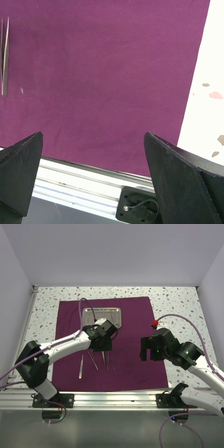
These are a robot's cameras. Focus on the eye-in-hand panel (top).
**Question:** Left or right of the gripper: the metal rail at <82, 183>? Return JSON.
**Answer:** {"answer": "left"}

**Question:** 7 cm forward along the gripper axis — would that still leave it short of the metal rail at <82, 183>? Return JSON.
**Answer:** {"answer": false}

